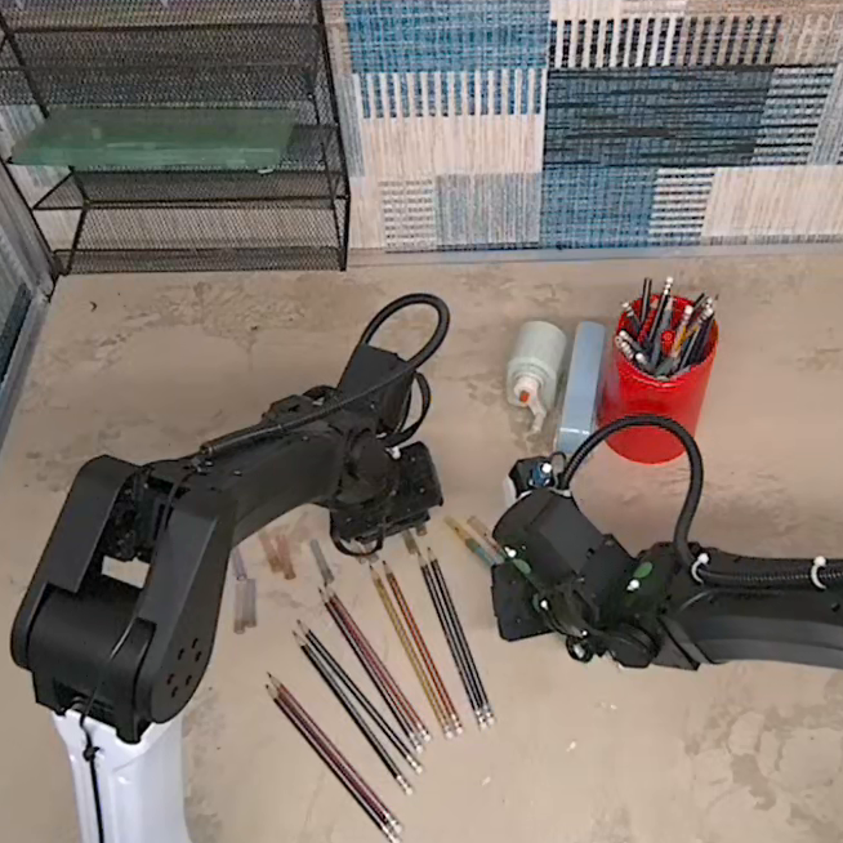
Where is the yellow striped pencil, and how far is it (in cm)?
(379, 580), 95.6 cm
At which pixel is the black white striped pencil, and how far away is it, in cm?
(315, 661), 90.1 cm
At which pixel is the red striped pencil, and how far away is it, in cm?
(300, 710), 87.2 cm
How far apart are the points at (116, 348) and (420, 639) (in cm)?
52.1
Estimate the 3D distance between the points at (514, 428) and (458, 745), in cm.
33.9
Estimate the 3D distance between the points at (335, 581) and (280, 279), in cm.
42.7
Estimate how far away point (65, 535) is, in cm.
54.0
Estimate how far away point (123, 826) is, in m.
0.584
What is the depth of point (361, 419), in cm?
75.4
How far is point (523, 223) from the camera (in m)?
1.244
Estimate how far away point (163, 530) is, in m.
0.568
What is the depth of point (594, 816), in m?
0.822
